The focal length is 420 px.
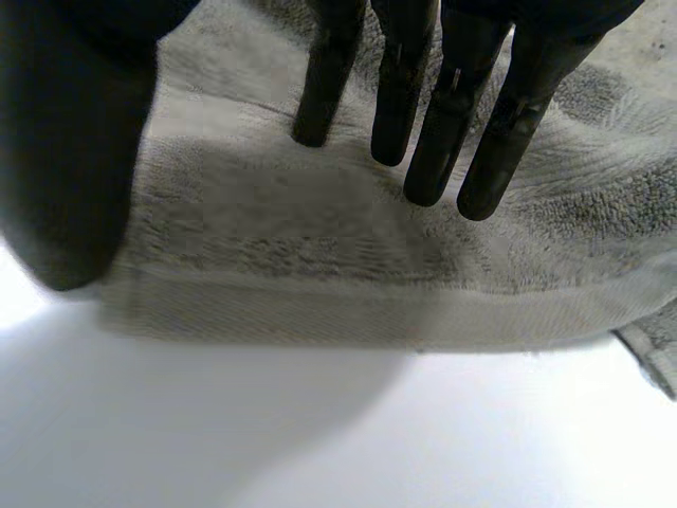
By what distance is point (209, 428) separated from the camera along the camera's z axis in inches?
4.62

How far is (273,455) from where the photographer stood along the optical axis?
0.384 ft

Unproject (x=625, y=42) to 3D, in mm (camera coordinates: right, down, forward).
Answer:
(391, -279, 555)

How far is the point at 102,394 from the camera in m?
0.115

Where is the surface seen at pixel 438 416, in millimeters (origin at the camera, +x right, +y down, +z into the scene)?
(33, 53, 132)

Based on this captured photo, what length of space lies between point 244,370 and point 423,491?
6.2 cm

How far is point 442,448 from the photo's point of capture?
0.126 m

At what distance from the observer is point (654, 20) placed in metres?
0.529

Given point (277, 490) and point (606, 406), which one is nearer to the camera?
point (277, 490)

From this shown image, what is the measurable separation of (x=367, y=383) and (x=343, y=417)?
1.3cm

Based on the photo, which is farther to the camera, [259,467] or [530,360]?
[530,360]

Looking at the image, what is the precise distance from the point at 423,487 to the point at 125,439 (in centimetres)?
8.4

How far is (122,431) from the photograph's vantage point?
0.112m

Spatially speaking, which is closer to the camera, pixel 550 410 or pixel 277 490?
pixel 277 490

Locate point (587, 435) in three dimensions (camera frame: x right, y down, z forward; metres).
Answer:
(0.085, 0.062, 0.139)

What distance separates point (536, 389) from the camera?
0.473ft

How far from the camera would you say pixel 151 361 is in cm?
12.3

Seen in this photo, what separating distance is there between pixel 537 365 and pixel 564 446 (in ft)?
0.087

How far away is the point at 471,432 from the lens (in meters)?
0.131

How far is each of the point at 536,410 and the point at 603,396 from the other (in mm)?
30

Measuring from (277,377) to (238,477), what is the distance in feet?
0.095
